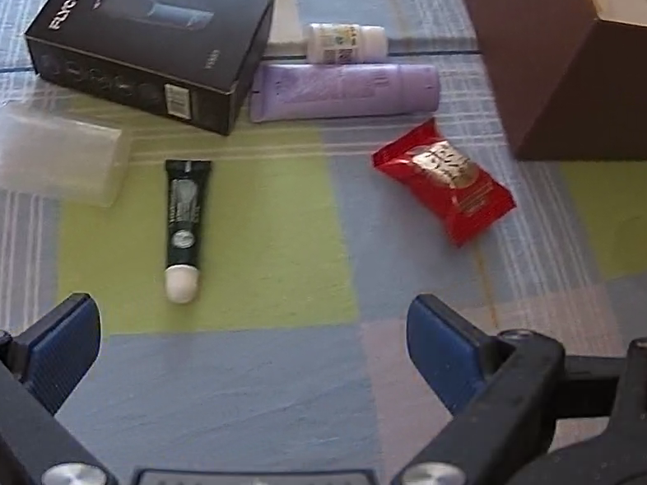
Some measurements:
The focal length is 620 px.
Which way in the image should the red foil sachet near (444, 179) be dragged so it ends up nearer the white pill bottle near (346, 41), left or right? left
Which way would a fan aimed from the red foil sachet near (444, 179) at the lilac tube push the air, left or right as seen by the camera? left
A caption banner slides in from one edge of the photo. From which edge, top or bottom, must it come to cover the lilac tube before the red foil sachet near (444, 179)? top
